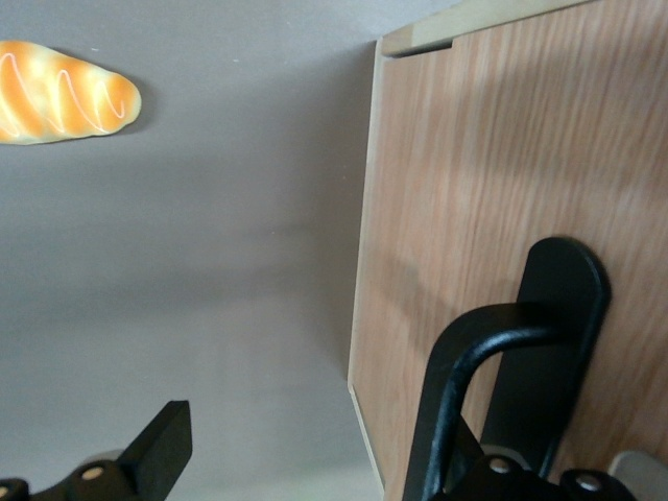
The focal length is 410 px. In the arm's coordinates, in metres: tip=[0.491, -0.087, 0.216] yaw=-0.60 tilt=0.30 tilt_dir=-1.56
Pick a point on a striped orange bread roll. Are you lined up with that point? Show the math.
Striped orange bread roll: pixel (56, 96)
Going straight down, the gripper lands at: (278, 220)
Gap right in the image ≈ -0.139 m
Gap up in the image ≈ 0.106 m
Image right, in the arm's axes = (cos(yaw), sin(yaw)) = (cos(-0.60), sin(-0.60)) = (0.825, -0.565)
Image up, in the arm's axes = (-sin(yaw), cos(yaw)) = (0.565, 0.825)
Move = gap right × image right + gap up × image up = -0.139 × (0.825, -0.565) + 0.106 × (0.565, 0.825) = (-0.055, 0.166) m
New position = tip + move = (0.491, -0.087) + (-0.055, 0.166) = (0.436, 0.079) m
Distance to move = √((-0.055)² + 0.166²) = 0.175 m
Lined up (within 0.02 m)? 0.175 ≥ 0.02, so no
